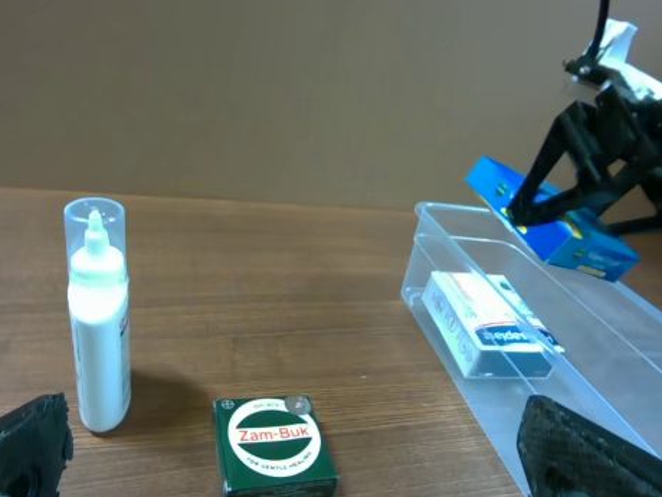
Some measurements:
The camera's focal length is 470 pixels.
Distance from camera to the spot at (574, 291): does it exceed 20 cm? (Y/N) Y
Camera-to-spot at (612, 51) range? Its depth is about 33.8 cm.
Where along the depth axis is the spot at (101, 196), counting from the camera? Looks like 55.0 cm.
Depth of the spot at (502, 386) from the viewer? About 33.3 cm.
